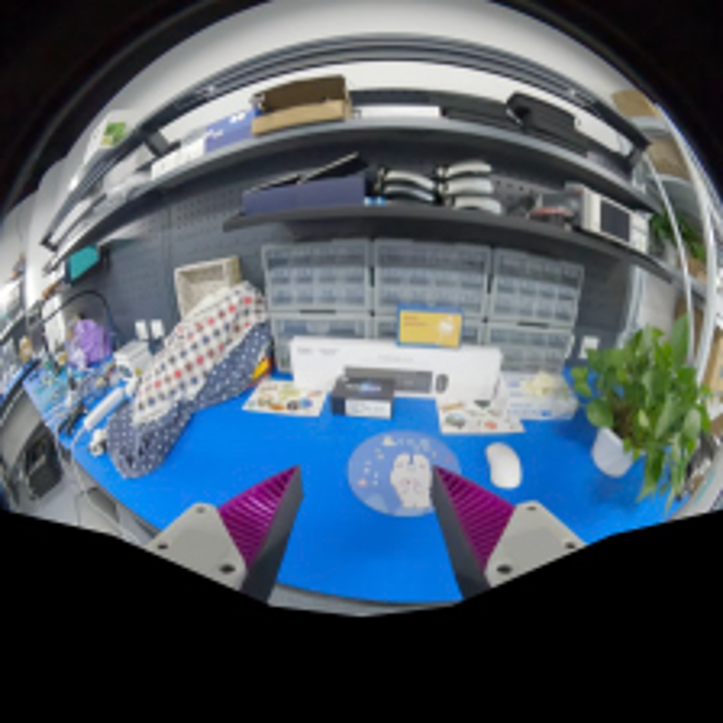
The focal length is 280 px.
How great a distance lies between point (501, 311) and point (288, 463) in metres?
0.604

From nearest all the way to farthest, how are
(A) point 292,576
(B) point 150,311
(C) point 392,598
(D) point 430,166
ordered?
(C) point 392,598
(A) point 292,576
(D) point 430,166
(B) point 150,311

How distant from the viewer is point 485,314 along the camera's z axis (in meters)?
0.650

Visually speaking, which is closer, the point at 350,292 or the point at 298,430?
the point at 298,430

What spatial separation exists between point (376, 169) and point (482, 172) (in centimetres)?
31.6

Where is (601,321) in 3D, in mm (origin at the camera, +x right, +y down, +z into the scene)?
(866, -142, 727)

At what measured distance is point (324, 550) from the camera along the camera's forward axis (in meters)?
0.356

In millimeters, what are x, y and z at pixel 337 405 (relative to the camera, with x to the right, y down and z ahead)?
(-57, 103, 646)

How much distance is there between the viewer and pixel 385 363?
2.236ft

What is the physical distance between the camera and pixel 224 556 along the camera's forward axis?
6.6 centimetres

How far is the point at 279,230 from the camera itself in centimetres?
79.3

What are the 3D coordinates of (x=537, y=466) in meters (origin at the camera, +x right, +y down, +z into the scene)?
(0.363, 0.219, 0.471)

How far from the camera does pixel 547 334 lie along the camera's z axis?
0.643m

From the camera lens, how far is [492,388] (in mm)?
666

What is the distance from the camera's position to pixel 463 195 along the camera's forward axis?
51.0 centimetres

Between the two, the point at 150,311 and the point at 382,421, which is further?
the point at 150,311

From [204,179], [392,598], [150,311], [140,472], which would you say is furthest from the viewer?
[150,311]

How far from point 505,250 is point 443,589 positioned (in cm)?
68.1

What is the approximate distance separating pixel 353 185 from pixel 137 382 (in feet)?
2.931

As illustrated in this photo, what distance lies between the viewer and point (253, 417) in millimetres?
646

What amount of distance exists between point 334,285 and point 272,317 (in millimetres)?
201

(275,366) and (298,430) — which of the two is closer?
(298,430)

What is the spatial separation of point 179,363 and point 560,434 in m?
0.961
